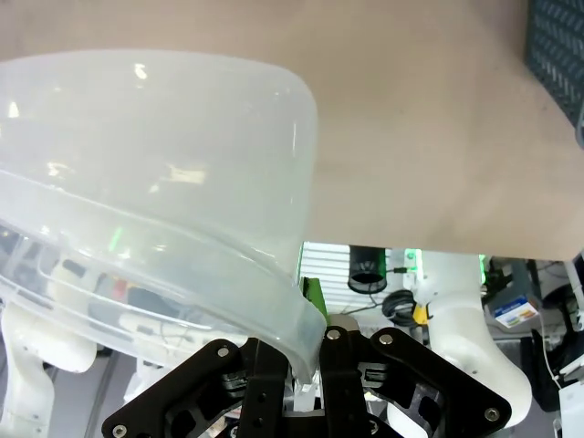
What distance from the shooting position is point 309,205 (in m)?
0.435

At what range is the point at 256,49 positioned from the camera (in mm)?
287

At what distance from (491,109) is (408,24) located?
0.128m

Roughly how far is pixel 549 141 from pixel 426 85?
0.176 metres

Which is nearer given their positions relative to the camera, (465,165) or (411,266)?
(465,165)

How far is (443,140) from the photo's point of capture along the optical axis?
33.0 cm

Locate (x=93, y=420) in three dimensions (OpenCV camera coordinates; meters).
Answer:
(-1.909, 1.863, 2.375)

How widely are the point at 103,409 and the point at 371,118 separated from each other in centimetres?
343.2

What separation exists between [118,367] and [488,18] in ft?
11.932

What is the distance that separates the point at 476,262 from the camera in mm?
581

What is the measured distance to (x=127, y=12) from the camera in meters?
0.259

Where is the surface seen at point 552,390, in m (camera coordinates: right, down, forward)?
(1.750, 1.104, 1.522)

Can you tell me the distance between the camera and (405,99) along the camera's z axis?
30.4cm

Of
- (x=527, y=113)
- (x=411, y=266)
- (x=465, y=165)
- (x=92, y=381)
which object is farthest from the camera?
(x=92, y=381)

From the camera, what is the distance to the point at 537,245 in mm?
425

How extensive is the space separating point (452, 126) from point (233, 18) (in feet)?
0.813

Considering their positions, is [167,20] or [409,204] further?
[409,204]

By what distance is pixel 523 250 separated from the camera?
43.9cm

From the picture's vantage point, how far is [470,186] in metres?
0.370

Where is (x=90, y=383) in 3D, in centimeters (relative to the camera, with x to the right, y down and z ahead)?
(-201.8, 157.7, 261.5)

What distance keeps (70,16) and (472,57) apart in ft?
1.401

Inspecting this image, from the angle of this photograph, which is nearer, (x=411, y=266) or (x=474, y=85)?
(x=474, y=85)

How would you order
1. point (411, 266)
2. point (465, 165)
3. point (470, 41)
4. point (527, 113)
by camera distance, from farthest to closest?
point (411, 266)
point (465, 165)
point (527, 113)
point (470, 41)
